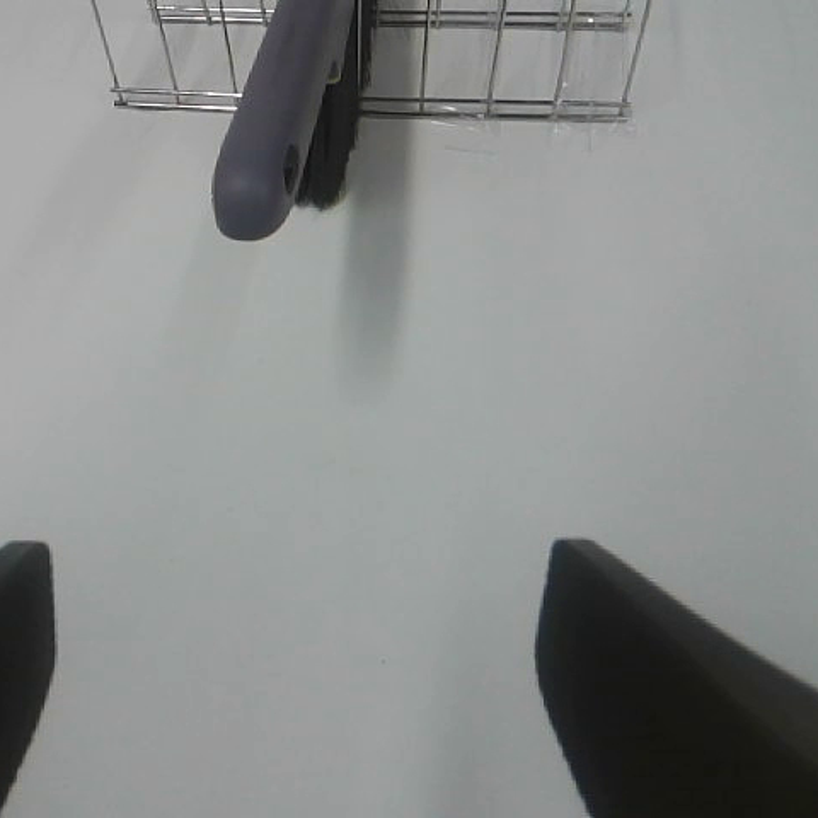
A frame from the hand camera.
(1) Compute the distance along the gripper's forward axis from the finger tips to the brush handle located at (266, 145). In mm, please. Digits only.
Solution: 210
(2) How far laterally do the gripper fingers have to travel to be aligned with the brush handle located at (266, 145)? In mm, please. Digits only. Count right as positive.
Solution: -6
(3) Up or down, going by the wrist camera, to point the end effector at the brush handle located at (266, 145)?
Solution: up
